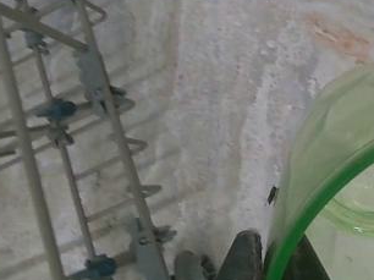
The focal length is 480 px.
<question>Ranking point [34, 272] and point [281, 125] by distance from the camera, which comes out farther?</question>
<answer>point [34, 272]</answer>
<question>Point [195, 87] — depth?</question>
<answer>0.350 m</answer>
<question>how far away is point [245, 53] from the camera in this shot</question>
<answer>0.339 m</answer>
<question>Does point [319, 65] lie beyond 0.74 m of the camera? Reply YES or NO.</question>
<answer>NO</answer>
